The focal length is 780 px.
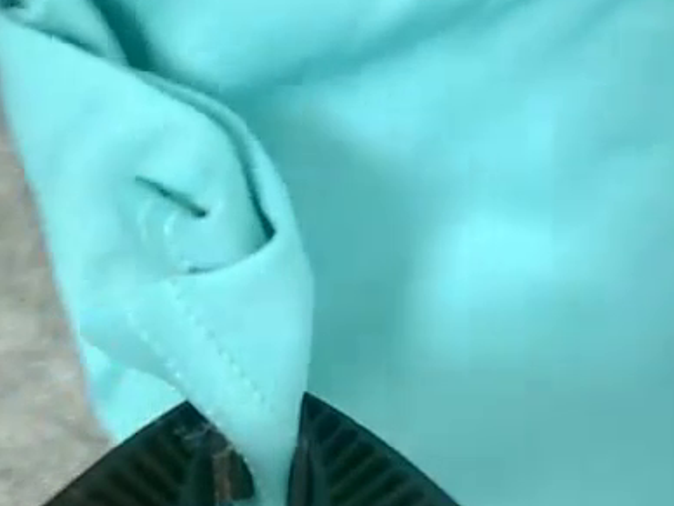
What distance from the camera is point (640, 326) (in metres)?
0.149

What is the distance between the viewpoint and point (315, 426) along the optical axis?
119 mm

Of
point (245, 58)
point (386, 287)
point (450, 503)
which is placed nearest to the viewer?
point (450, 503)

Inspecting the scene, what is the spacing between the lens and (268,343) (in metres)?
0.114

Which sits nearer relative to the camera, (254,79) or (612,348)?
(254,79)

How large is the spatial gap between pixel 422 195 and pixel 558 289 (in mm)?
32

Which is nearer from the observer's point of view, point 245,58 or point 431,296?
point 245,58

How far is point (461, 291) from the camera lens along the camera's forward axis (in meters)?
0.145

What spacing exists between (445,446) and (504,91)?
0.070 metres

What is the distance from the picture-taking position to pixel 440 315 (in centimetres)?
14.7

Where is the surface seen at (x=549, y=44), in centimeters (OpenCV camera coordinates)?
(3.4, -3.4, 12.9)

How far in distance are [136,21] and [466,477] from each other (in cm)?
10.6

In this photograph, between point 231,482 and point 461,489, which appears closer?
point 231,482

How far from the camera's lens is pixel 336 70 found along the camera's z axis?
12.8 centimetres

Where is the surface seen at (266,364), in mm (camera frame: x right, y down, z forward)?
(-10, 16, 115)

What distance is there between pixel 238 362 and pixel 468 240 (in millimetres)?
50

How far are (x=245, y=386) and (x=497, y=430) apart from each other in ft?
0.206

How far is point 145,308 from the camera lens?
0.111 m

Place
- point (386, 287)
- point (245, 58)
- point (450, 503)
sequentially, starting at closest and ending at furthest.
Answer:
point (450, 503) < point (245, 58) < point (386, 287)

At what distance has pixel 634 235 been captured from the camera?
143 millimetres

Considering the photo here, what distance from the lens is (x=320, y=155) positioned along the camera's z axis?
13.4cm

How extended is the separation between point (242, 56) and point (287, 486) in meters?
0.067

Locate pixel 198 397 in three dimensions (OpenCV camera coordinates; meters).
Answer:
(-0.021, 0.022, 0.116)
